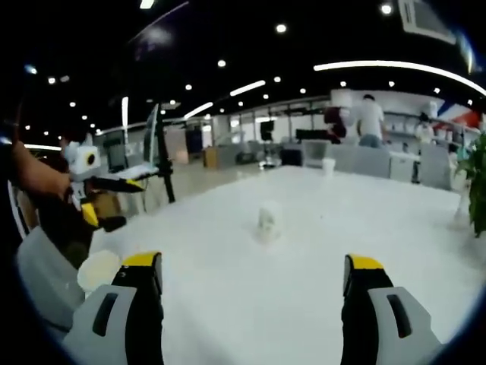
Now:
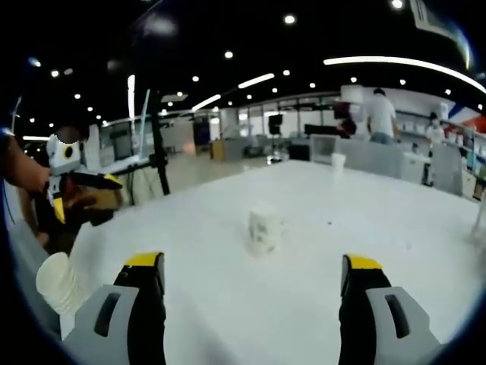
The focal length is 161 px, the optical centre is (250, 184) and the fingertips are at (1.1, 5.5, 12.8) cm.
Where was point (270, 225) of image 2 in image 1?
[270, 228]
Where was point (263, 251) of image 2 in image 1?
[263, 253]
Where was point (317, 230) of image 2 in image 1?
[312, 230]
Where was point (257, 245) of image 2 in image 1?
[257, 247]
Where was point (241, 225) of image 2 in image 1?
[243, 229]
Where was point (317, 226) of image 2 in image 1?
[312, 227]
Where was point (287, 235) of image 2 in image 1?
[285, 237]
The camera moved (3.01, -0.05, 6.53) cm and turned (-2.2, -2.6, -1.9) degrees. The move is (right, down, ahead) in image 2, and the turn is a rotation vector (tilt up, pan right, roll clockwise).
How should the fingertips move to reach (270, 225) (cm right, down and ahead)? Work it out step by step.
In image 1: (270, 228)
Lens distortion: small
With the camera's turn undone = (270, 228) rotated by (2.2, 2.6, 1.9) degrees = (276, 222)
Parallax in x = 276 - 270 = 6 px, too small to triangulate
Depth ≈ 23.4 cm
Right of the camera ≈ 3.1 cm
Down from the camera ≈ 6.1 cm
From the fingertips = (right, down, depth) - fingertips = (3.1, 6.1, 23.4) - (1.1, 5.5, 12.8) = (2.0, 0.6, 10.6) cm
Is that point where the fingertips would close? no
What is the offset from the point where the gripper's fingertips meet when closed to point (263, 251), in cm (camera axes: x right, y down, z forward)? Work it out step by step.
In image 1: (263, 253)
Lens distortion: small
With the camera's turn undone = (263, 253) rotated by (2.2, 2.6, 1.9) degrees = (268, 247)
Parallax in x = 268 - 263 = 5 px, too small to triangulate
Depth ≈ 24.8 cm
Right of the camera ≈ 2.1 cm
Down from the camera ≈ 10.9 cm
From the fingertips = (right, down, depth) - fingertips = (2.1, 10.9, 24.8) - (1.1, 5.5, 12.8) = (1.0, 5.4, 12.0) cm
Is that point where the fingertips would close? no
